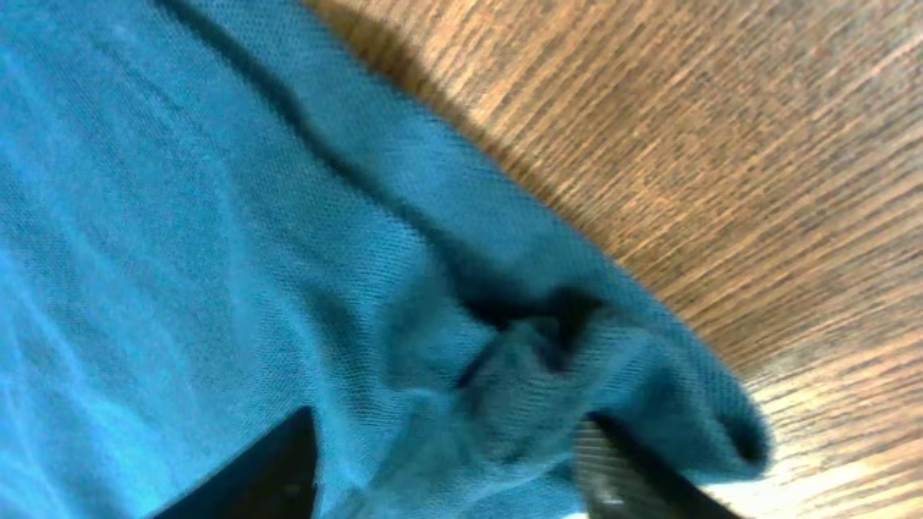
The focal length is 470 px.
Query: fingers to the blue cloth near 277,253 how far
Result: 50 millimetres
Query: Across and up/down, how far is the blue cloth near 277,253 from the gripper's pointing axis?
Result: left 35 millimetres; up 34 millimetres
